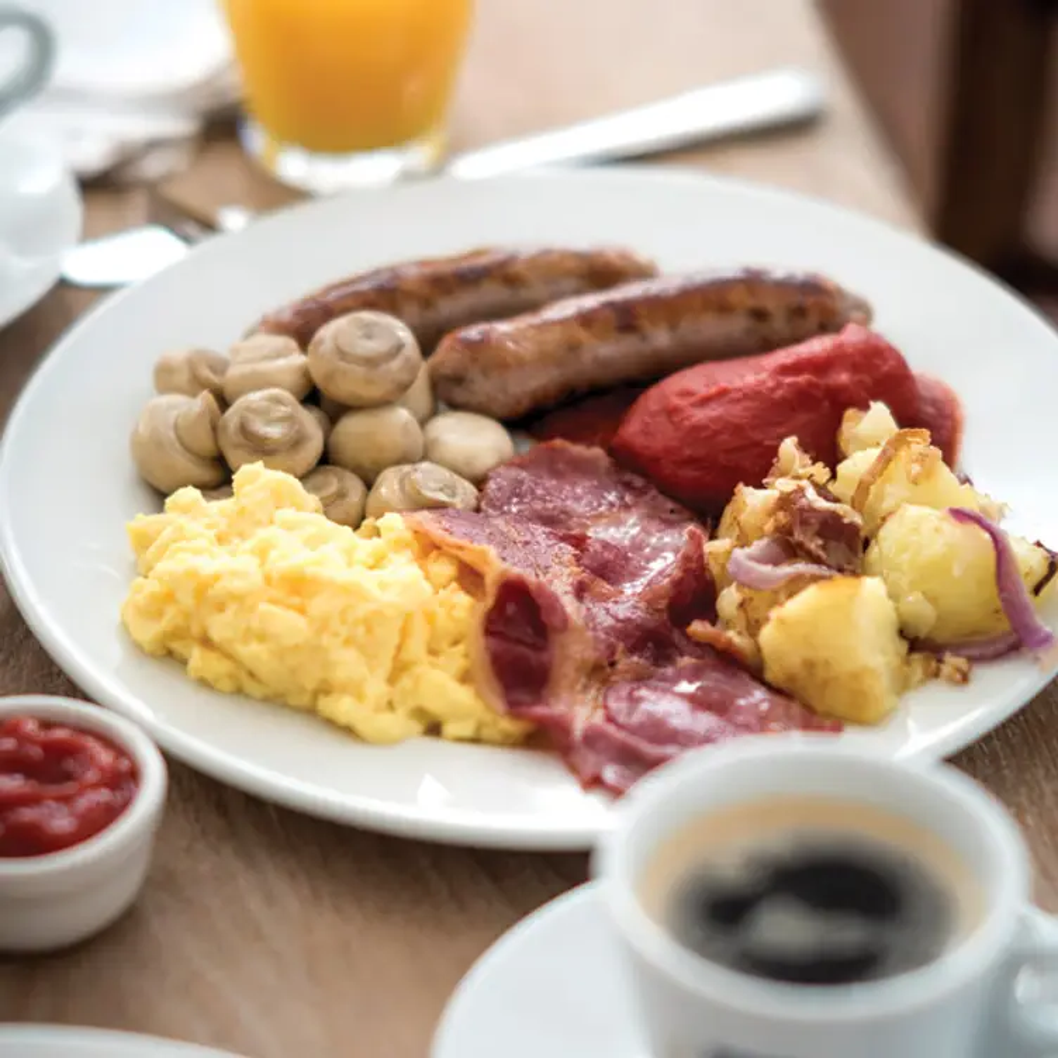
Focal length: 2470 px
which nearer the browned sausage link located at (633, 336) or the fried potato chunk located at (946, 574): the fried potato chunk
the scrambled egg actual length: 97 mm
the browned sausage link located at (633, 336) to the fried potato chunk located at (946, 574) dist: 125 mm
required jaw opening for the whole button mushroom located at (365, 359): 28 mm
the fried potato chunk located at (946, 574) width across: 37 mm
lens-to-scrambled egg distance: 532 mm
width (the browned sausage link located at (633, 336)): 24 mm
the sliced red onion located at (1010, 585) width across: 6 mm
